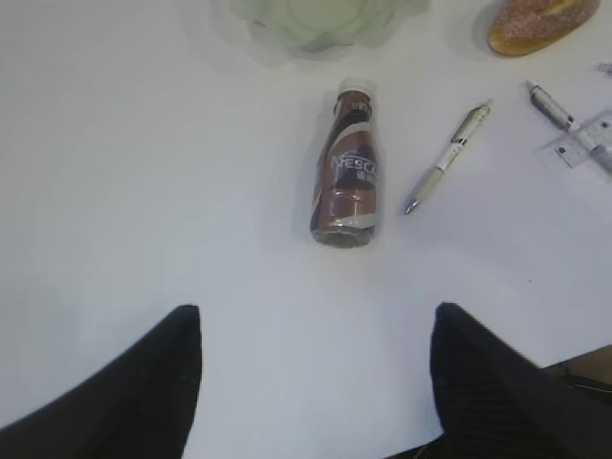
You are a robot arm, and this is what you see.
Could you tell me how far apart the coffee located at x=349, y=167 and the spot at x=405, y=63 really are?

Around 16.9 cm, point to point.

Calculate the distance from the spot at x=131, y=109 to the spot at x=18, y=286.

roughly 21.4 cm

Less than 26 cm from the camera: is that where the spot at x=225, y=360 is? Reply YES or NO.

NO.

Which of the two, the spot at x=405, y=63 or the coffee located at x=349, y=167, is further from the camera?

Farther: the spot at x=405, y=63

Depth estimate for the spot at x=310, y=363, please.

It's 41.6 cm away.

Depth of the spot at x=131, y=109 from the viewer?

Looks like 52.2 cm.

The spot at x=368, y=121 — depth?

I'd say 44.9 cm.

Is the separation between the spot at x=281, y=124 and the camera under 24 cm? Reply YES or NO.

NO.

